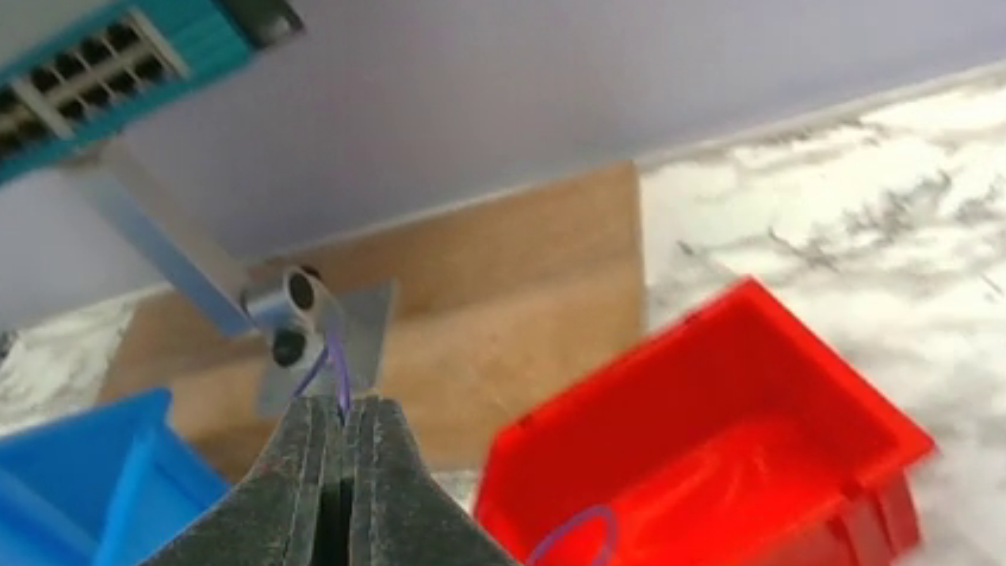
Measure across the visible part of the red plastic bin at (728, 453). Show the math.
Physical span ~ 17.3 cm
Edge pixels: (501, 430), (926, 433)
Span in the image = sqrt((926 - 501)**2 + (433 - 430)**2) = 425 px
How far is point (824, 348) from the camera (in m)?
0.383
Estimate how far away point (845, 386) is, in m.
0.367
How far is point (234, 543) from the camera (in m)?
0.087
